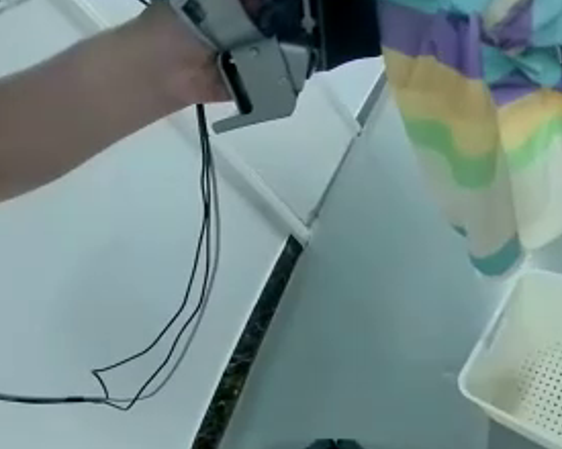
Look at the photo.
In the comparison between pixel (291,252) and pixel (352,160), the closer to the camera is pixel (291,252).
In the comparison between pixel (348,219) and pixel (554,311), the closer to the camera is pixel (554,311).
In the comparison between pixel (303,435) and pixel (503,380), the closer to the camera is pixel (503,380).
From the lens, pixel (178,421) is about 812 mm away.
